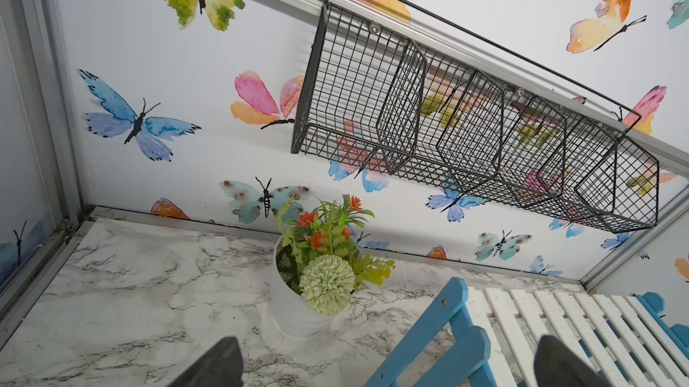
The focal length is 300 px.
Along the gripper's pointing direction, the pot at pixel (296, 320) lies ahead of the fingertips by 219 millimetres.
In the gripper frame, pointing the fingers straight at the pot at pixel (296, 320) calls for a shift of 116 millimetres left and 257 millimetres down.
